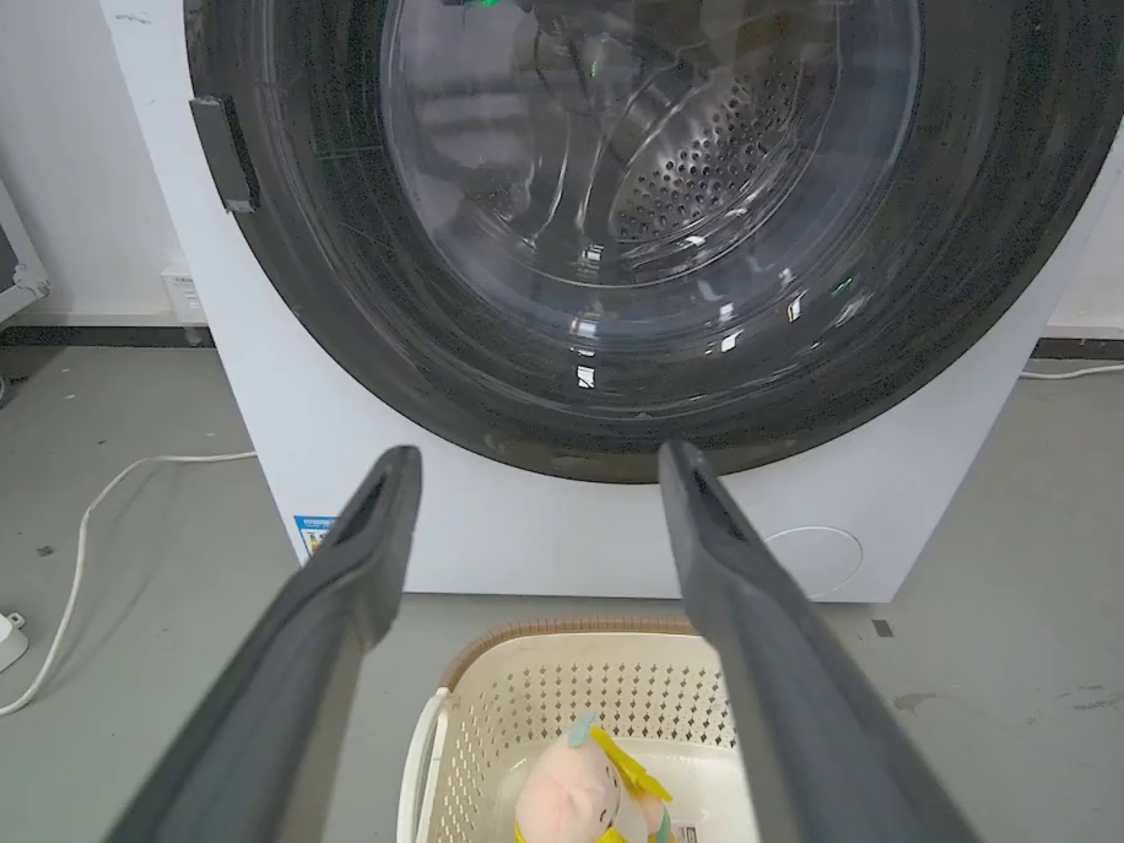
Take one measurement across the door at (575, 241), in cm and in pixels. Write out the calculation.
Physical size ~ 47.4 cm
Opposite edges: (248, 241), (1059, 241)
Size in pixels = 1059 - 248 = 811 px
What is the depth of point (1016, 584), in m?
0.657
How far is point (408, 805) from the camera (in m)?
0.337
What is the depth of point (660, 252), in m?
0.428
